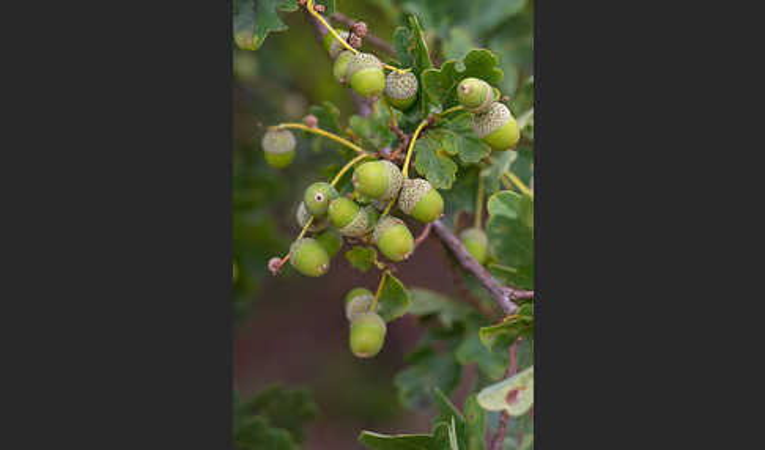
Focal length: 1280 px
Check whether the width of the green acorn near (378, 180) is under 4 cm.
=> Yep.
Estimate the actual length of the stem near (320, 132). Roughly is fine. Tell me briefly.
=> Probably 4 cm.
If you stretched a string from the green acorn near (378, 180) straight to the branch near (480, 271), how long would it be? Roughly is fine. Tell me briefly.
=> I get 10 cm.
